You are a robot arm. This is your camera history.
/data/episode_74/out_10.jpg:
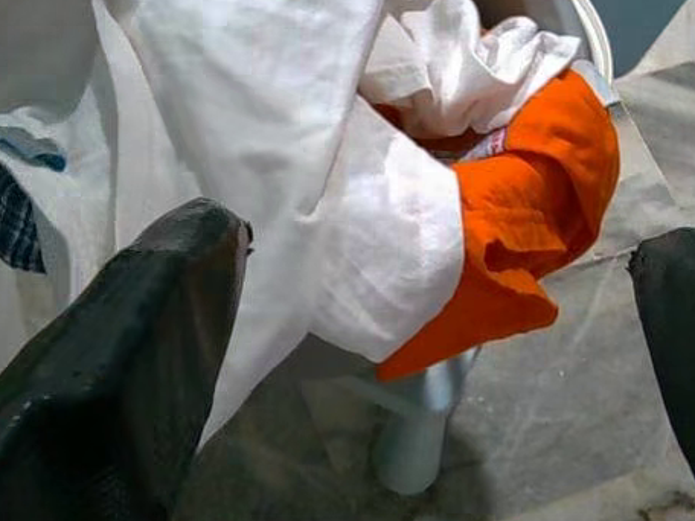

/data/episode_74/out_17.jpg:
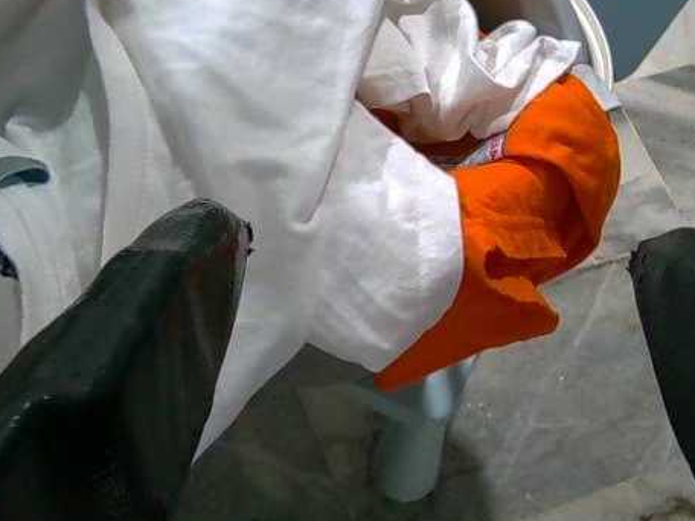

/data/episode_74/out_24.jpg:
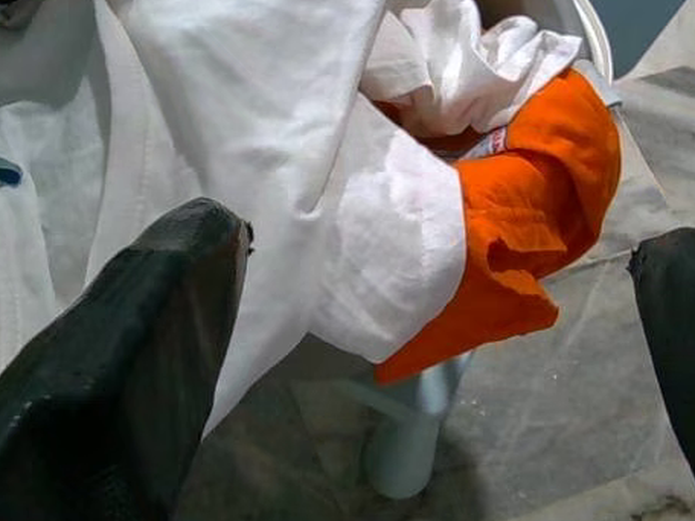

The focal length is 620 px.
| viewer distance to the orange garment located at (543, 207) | 28.9 centimeters |
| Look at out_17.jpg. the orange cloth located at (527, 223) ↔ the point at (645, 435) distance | 67.1 centimeters |
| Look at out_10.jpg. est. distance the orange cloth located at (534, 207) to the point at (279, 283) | 12.6 centimeters |
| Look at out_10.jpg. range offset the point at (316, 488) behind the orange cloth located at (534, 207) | 48.7 centimeters |
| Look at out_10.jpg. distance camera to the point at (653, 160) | 105.5 centimeters |
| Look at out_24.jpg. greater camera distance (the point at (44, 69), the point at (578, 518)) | the point at (578, 518) |
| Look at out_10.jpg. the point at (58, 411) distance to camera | 5.9 centimeters |
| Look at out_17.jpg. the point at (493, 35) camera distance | 39.1 centimeters |
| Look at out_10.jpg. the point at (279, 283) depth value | 25.6 centimeters |
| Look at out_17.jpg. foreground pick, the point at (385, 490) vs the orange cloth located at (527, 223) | the orange cloth located at (527, 223) |
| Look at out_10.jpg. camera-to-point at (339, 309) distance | 26.3 centimeters |
